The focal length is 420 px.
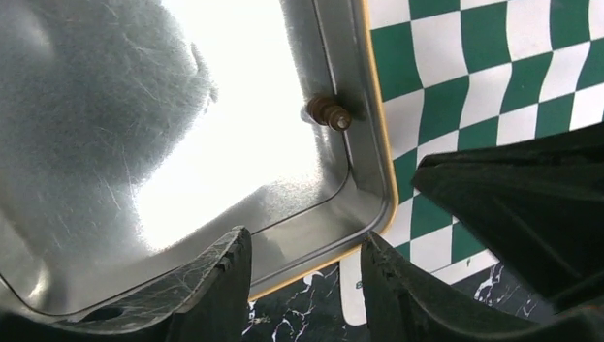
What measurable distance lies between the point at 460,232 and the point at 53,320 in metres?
0.263

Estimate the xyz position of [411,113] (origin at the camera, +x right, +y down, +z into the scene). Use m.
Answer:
(0.066, -0.034, 0.253)

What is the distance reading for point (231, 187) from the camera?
22.3 centimetres

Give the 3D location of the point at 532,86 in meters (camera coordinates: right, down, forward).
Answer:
(0.158, -0.057, 0.284)

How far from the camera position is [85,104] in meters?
0.184

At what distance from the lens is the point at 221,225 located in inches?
9.02

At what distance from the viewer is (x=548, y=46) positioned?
0.276 m

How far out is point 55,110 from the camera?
0.181 m

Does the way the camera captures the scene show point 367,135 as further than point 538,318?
No

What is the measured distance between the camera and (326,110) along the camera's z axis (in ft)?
0.711

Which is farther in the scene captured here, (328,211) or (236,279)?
(328,211)

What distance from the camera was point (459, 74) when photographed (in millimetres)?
256

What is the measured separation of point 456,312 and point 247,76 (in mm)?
160

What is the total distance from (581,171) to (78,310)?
236 mm

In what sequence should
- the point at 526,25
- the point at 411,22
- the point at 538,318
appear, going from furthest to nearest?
the point at 538,318 > the point at 526,25 > the point at 411,22

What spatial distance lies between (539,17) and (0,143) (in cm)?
30.4

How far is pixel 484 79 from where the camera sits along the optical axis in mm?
265

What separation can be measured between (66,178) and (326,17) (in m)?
0.142

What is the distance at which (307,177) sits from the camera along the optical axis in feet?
0.786

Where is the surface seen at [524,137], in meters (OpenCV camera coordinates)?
(0.160, -0.024, 0.299)

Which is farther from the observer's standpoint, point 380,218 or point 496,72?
point 496,72

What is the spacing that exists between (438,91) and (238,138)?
0.125 m

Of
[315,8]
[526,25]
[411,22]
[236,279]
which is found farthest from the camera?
[526,25]
